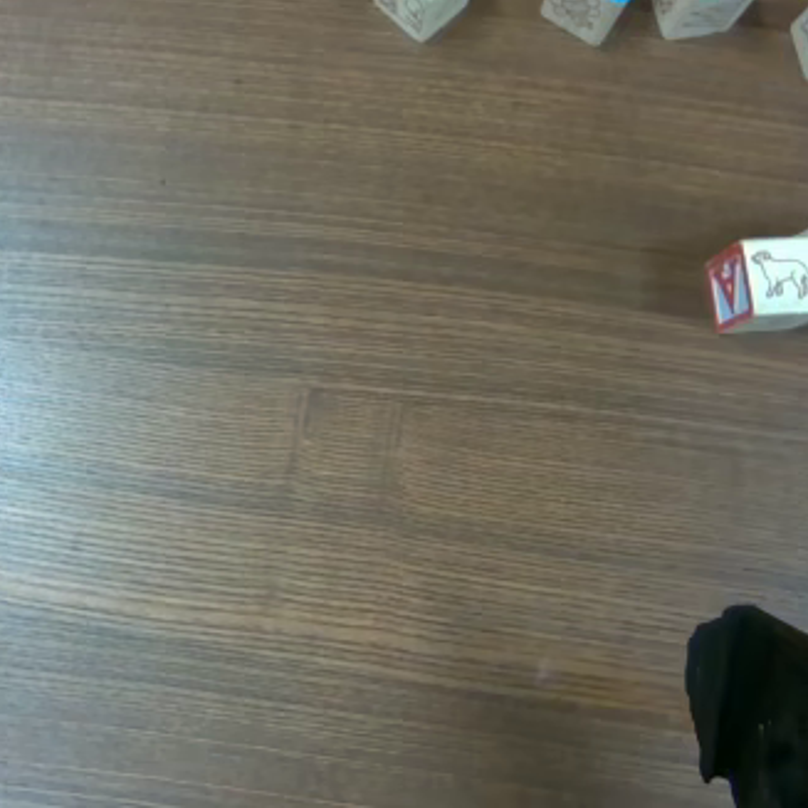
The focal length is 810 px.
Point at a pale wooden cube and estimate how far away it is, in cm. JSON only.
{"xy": [772, 292], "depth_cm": 28.9}
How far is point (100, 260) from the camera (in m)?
0.323
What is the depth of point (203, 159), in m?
0.332
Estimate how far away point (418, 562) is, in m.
0.300
